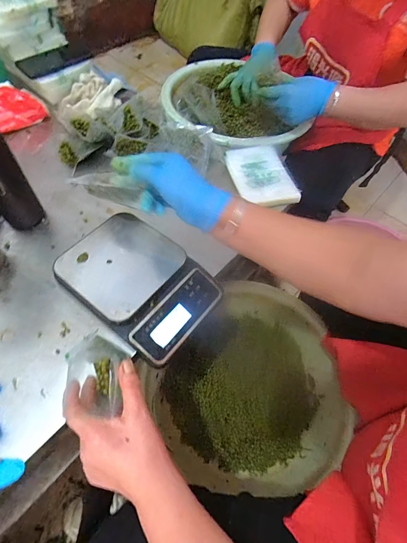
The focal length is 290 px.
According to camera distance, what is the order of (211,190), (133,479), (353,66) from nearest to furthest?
(133,479) → (211,190) → (353,66)

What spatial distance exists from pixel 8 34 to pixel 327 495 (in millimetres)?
1014

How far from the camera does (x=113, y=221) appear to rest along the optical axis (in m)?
0.454

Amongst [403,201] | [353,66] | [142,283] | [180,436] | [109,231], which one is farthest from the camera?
[403,201]

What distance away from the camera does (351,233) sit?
0.356 metres

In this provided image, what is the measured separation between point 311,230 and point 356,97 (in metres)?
0.409

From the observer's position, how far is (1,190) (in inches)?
17.09

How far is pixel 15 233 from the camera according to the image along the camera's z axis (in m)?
0.498

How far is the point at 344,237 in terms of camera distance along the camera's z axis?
355 mm

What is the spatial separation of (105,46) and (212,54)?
51.07 inches

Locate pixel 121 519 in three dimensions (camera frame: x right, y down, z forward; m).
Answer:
(-0.086, 0.262, 0.306)

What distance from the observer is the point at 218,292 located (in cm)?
43.6

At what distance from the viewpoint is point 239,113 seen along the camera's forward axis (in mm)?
748

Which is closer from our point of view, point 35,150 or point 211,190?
point 211,190

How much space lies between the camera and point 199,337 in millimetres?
619

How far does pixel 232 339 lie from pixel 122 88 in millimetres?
652

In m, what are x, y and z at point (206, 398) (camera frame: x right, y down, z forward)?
(0.005, 0.246, 0.561)

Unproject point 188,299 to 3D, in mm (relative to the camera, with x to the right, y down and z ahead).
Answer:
(-21, 40, 420)

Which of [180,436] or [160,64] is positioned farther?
[160,64]

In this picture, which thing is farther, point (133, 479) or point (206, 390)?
point (206, 390)

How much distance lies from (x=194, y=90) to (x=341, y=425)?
73.9 cm

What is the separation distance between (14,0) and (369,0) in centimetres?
79.0

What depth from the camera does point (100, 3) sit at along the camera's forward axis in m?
1.543
